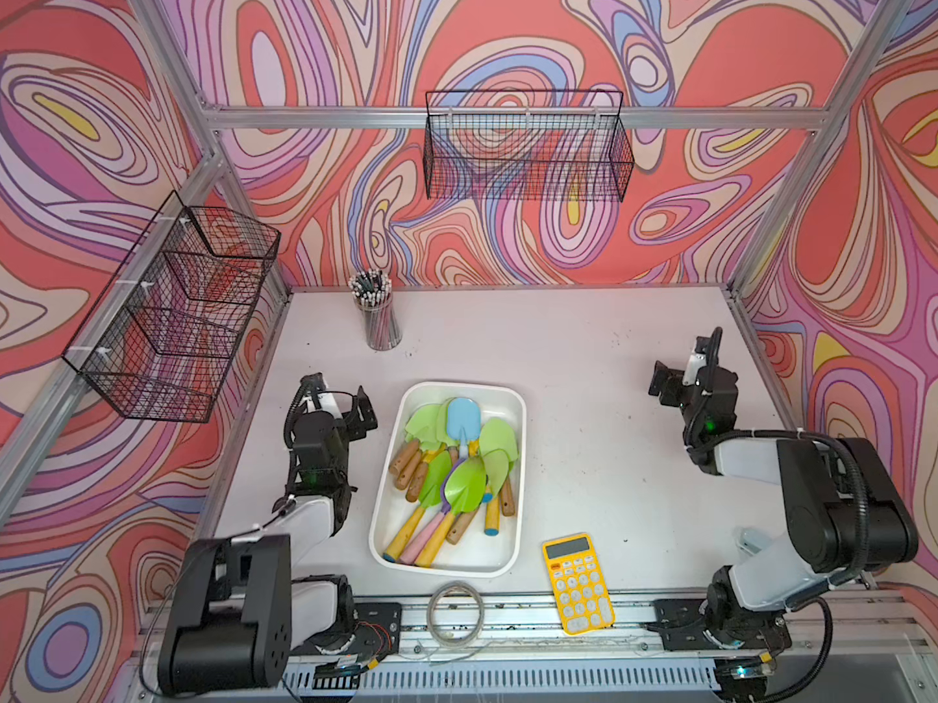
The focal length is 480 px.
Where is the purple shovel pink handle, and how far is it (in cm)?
(411, 553), 80.0 cm
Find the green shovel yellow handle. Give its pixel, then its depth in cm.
(464, 489), 85.0 cm
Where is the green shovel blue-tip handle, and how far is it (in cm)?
(496, 468), 90.0 cm
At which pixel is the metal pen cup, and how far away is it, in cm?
(371, 289), 97.3 cm
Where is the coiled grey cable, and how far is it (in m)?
(433, 595), 0.765 m
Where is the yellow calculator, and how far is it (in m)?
(583, 602), 0.771 m
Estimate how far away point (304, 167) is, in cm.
101.0
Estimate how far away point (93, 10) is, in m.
0.683
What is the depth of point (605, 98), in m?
0.908
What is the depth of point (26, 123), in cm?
57.7
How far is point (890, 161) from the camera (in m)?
0.786
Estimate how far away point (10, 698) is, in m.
0.550
